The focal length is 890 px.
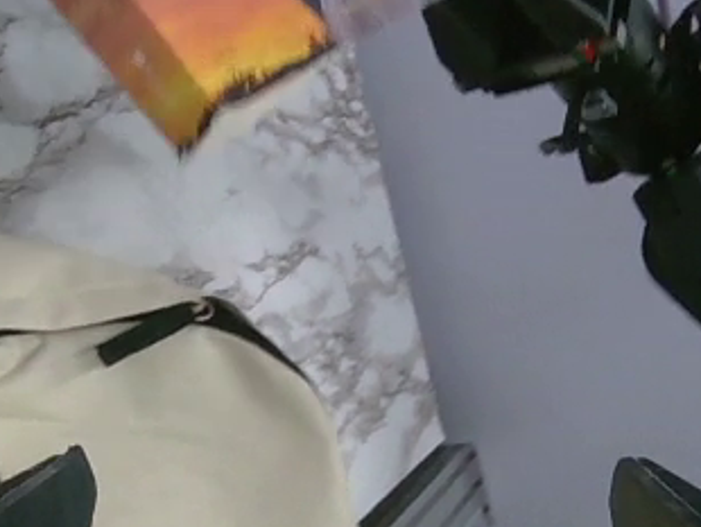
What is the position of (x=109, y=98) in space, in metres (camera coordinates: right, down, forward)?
(-0.133, -0.090, 0.508)

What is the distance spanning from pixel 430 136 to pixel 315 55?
57.6 centimetres

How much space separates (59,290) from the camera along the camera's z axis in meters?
0.387

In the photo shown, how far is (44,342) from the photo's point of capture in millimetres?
379

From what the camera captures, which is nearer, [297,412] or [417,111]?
[297,412]

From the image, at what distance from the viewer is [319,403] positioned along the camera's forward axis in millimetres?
422

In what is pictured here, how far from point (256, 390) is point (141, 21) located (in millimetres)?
210

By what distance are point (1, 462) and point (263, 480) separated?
0.115 metres

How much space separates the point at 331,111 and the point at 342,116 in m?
0.023

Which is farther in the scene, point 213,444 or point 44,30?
point 44,30

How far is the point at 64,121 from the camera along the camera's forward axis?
1.553 ft

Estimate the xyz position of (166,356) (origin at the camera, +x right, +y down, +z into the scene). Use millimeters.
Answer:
(-83, 42, 402)

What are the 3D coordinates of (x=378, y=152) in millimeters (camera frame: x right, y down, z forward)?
(26, -99, 823)

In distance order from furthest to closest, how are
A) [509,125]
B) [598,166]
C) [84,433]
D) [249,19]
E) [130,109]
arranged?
[509,125] → [130,109] → [598,166] → [84,433] → [249,19]

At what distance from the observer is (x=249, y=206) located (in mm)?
612

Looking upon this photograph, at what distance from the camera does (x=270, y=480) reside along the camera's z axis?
1.347ft

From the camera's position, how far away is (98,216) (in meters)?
0.480

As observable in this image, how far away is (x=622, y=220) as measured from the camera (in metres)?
0.778

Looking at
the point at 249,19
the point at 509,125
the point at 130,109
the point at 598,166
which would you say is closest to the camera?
the point at 249,19

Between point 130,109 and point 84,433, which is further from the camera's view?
point 130,109

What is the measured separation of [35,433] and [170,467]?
6.0cm

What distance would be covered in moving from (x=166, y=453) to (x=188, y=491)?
0.066 ft

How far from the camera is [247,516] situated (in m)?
0.404
